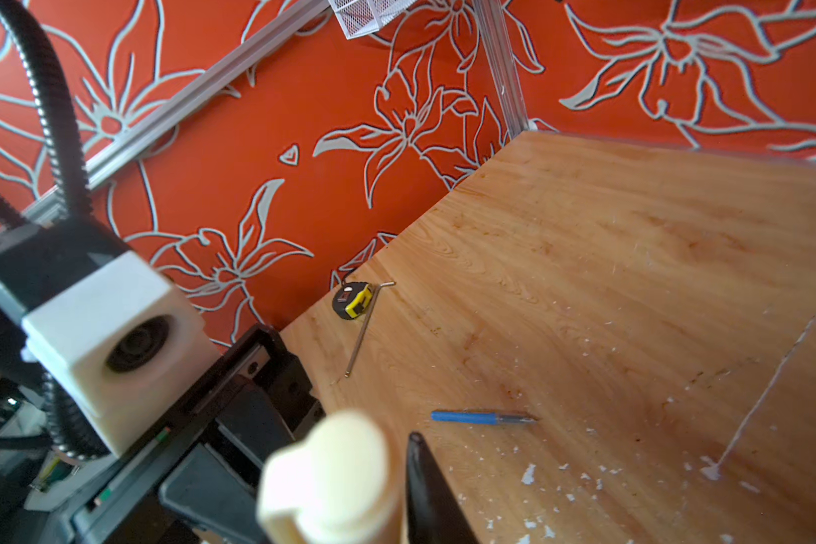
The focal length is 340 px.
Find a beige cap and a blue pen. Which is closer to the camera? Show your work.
Beige cap: at (332, 487), depth: about 6.3 cm
Blue pen: at (478, 417), depth: about 38.7 cm
Depths: 6.3 < 38.7
Closer to the camera: beige cap
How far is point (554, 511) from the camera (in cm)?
30.6
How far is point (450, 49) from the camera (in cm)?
69.2
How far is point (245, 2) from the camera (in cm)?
53.7
